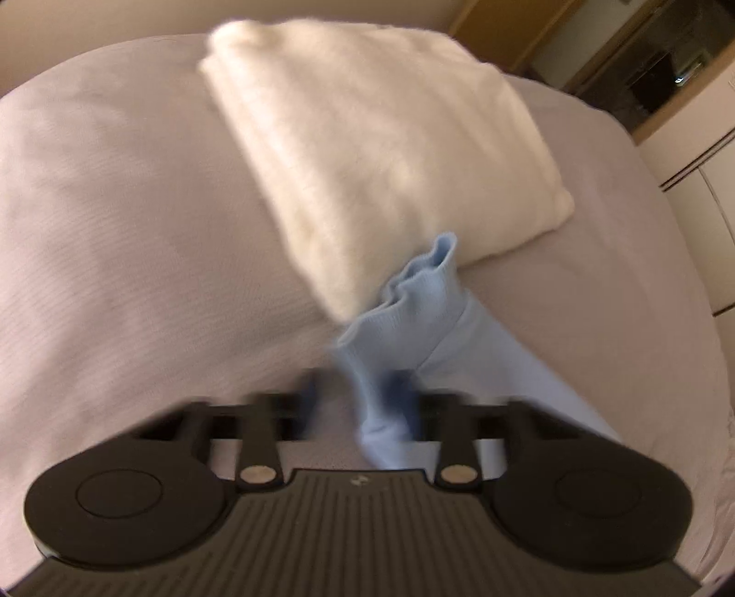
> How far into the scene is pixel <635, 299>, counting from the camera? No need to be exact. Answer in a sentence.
It's roughly 32 cm from the lens.
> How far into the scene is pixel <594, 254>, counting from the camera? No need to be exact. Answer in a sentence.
It's roughly 32 cm from the lens.
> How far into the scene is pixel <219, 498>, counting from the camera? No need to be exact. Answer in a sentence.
It's roughly 5 cm from the lens.
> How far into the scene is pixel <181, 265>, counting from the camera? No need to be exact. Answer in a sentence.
It's roughly 15 cm from the lens.
